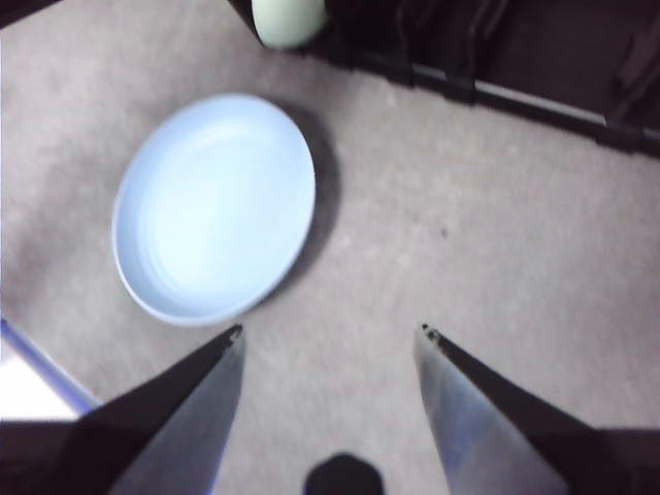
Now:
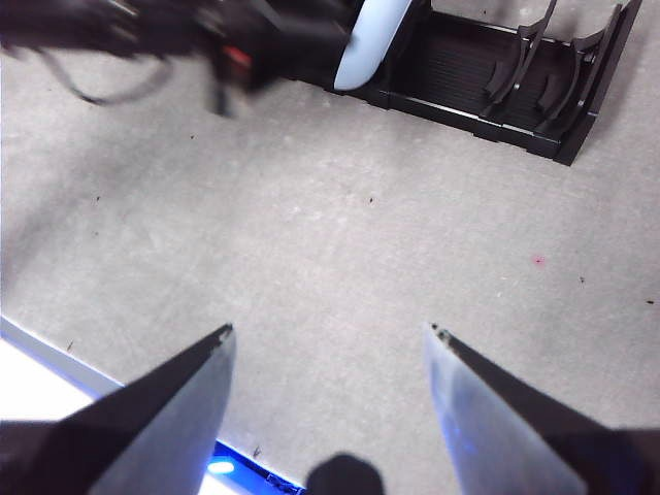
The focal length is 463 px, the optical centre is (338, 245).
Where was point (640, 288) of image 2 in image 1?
out of view
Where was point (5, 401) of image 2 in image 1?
hidden
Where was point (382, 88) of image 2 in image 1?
[464, 75]
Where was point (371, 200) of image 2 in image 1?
[444, 233]
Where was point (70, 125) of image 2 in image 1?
[107, 133]
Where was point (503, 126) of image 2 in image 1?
[644, 131]
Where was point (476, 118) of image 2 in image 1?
[602, 118]
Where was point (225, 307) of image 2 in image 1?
[259, 363]
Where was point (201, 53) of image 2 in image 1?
moved
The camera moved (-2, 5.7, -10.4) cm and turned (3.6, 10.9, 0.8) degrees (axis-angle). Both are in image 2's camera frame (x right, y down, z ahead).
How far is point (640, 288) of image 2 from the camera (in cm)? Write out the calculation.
In image 1: out of view, so can't triangulate
Estimated depth: about 38.4 cm
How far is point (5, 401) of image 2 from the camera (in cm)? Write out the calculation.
In image 1: hidden, so can't triangulate
Estimated depth: about 45.8 cm
